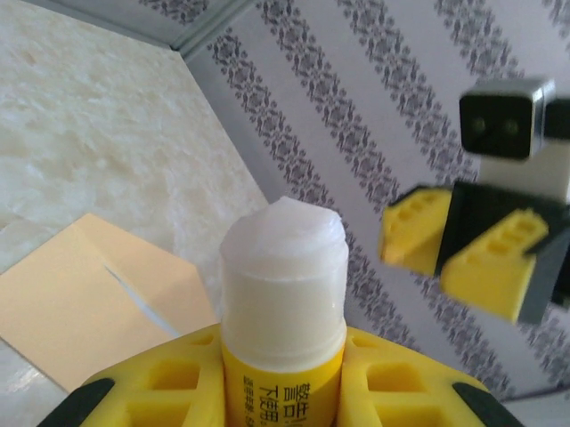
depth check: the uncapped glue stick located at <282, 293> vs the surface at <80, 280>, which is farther The surface at <80, 280>.
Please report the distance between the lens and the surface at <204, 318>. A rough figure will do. About 40 cm.
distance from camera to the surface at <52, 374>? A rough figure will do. About 25 cm.
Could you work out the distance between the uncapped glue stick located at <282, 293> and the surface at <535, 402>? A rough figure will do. About 86 cm.
